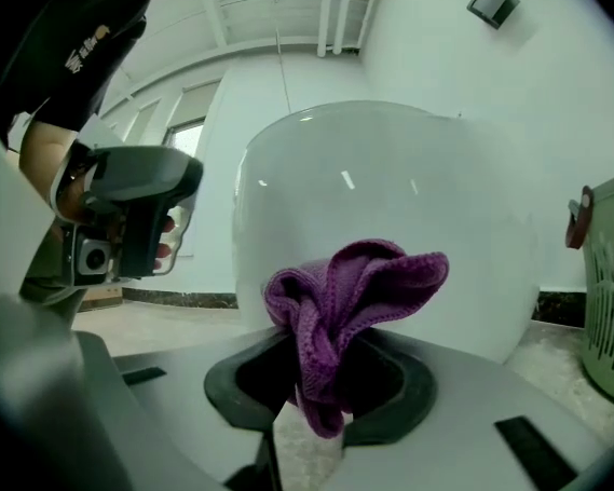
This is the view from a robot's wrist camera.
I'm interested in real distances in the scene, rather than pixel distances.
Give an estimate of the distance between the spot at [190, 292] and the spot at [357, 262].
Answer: around 120.3 centimeters
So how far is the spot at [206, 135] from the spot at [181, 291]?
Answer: around 123.0 centimeters
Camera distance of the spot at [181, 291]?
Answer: around 94.6 centimeters
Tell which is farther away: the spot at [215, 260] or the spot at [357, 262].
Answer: the spot at [215, 260]
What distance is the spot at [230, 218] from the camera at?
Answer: around 100.8 centimeters
